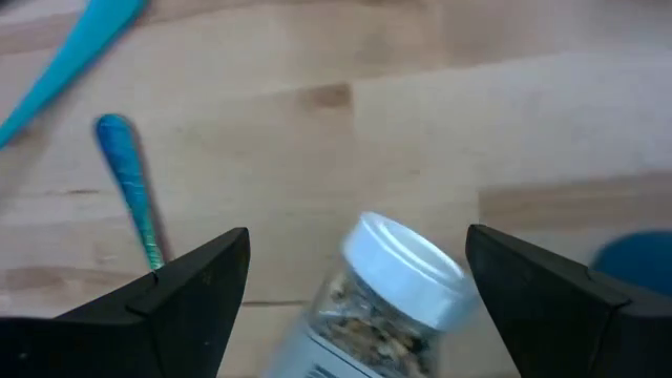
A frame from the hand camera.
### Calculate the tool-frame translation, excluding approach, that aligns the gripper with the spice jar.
right by 0.007m / down by 0.009m

